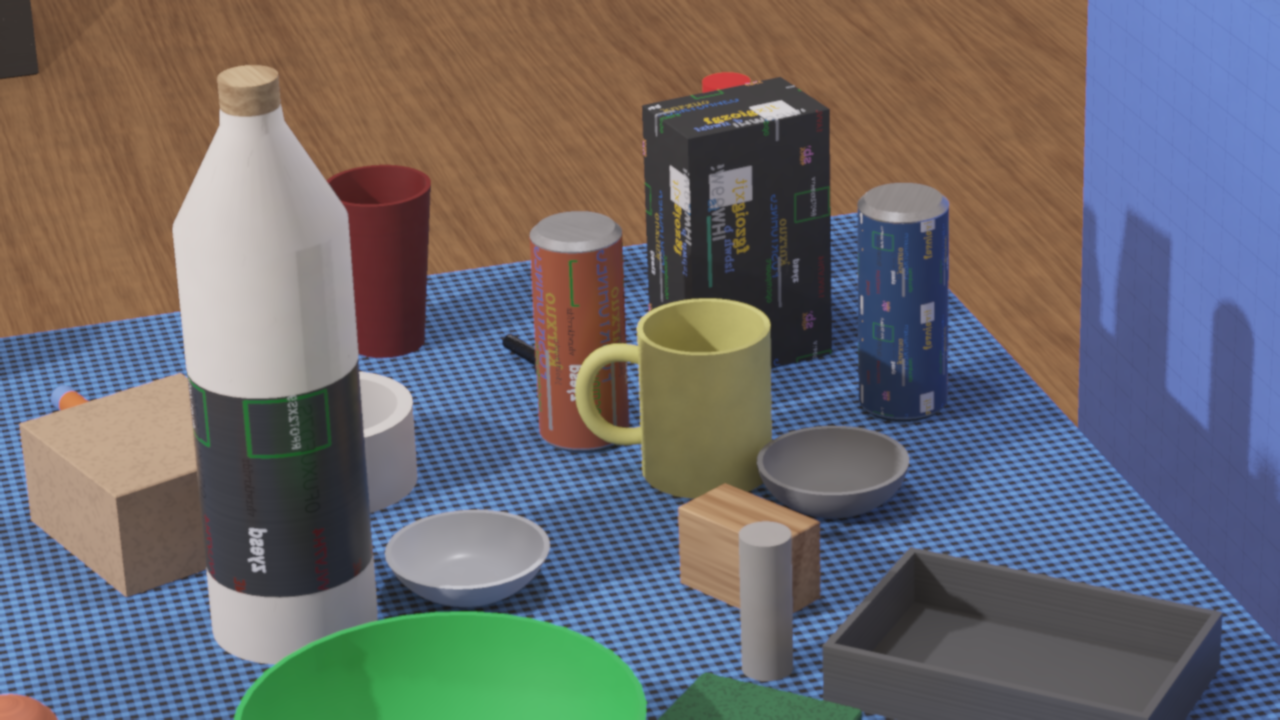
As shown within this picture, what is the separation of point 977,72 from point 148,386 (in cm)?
303.7

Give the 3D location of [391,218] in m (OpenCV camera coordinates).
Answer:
(-0.151, -0.086, 2.074)

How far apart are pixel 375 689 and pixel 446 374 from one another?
0.429 m

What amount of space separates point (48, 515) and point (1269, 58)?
2.513ft

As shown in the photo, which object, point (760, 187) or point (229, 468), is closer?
point (229, 468)

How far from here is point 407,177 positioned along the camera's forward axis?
2122 millimetres

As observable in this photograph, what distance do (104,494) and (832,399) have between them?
1.497 feet

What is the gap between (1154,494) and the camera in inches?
91.35

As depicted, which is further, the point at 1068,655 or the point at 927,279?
the point at 927,279

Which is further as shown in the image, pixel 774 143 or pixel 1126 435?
pixel 1126 435

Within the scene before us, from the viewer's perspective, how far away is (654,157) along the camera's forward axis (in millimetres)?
2051

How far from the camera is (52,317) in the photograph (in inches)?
165.61

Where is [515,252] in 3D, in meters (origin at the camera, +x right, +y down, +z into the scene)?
(-0.158, -0.136, 4.340)

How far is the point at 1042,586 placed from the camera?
70.02 inches

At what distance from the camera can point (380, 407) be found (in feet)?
6.518

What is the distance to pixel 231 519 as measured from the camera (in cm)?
175.9

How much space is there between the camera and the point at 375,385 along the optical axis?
1983 mm
